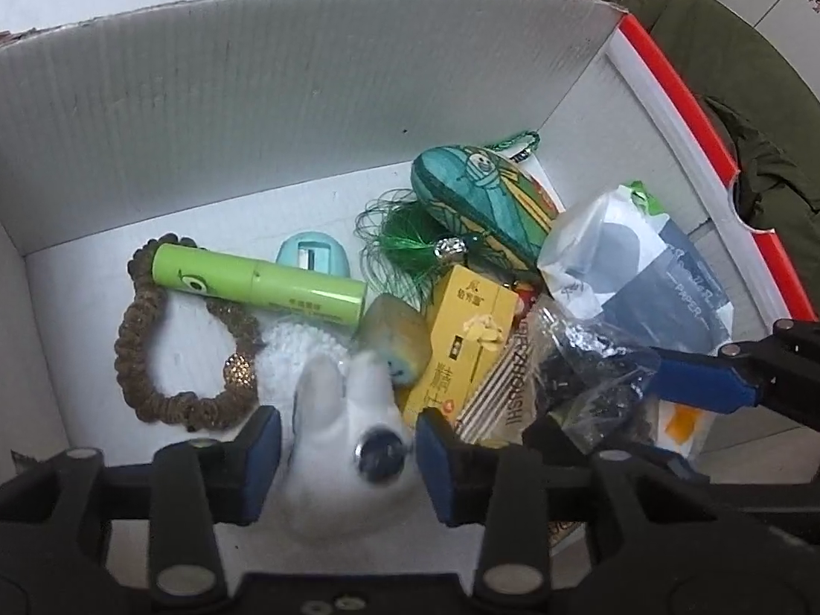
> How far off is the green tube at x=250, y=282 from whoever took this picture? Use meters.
~0.196 m.
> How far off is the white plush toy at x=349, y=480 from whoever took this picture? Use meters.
~0.145 m.
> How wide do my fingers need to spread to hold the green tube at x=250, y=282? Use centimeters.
~1.7 cm.
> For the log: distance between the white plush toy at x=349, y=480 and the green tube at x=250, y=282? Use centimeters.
~8.3 cm.
